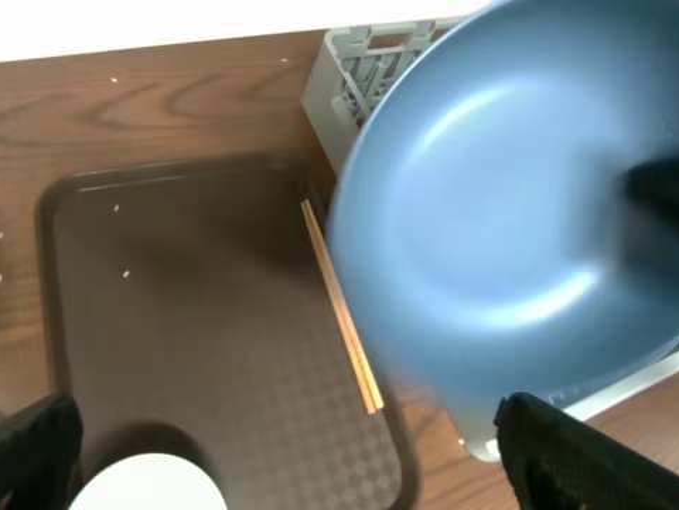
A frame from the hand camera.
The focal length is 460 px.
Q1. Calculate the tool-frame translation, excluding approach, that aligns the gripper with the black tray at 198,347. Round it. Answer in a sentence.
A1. The sideways and vertical offset from the gripper's axis to the black tray at 198,347 is 9 cm left and 20 cm down.

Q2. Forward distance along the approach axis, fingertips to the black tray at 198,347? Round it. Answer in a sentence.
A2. Measured along the approach axis, the fingertips are short of the black tray at 198,347 by 29 cm.

